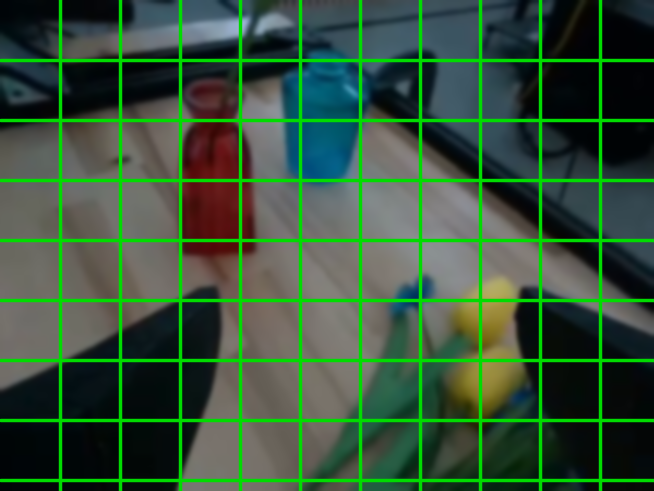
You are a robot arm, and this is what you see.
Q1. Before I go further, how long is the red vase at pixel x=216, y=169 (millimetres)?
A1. 116 millimetres.

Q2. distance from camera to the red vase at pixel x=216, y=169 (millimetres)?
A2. Roughly 303 millimetres from the viewpoint.

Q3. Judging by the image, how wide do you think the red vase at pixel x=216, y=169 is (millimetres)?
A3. Something like 44 millimetres.

